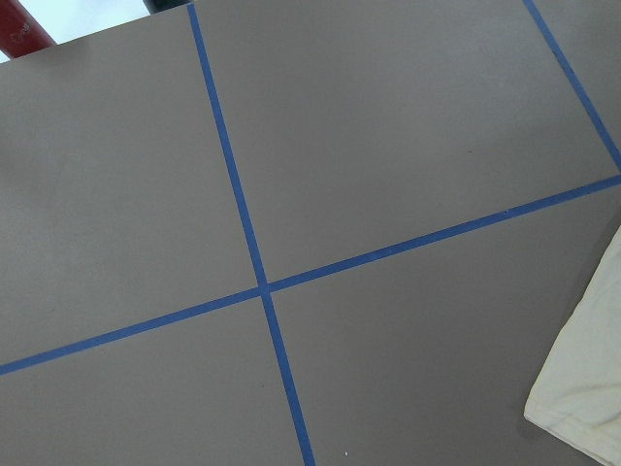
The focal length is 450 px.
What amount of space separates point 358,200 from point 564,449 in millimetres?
305

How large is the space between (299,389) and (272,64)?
378mm

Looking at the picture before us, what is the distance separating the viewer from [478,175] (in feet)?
1.602

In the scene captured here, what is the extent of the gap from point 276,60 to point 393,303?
325mm

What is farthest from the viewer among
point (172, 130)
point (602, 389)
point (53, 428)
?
point (172, 130)

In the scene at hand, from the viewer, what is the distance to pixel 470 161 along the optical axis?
0.494 m

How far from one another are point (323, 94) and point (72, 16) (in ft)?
1.484

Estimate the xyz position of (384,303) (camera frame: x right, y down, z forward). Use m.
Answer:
(0.075, 0.069, 0.458)

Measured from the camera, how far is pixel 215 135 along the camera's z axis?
53.1 centimetres

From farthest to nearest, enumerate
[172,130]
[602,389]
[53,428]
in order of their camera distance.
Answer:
[172,130] → [53,428] → [602,389]

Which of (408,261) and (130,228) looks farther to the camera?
(130,228)

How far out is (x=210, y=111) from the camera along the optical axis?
21.29 inches

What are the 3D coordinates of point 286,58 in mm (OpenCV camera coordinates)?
(-30, -217, 553)

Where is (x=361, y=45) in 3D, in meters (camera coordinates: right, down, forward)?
(0.061, -0.232, 0.549)

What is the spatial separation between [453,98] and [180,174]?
32.5 centimetres

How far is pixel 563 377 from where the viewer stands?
42.1cm

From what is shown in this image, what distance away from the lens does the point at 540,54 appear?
0.524m

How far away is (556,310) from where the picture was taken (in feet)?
1.449

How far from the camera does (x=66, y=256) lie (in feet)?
1.649

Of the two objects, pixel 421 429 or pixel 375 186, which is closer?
pixel 421 429

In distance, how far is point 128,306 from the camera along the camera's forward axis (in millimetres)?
480

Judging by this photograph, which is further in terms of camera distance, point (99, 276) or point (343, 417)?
point (99, 276)

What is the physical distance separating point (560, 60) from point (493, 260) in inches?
10.09
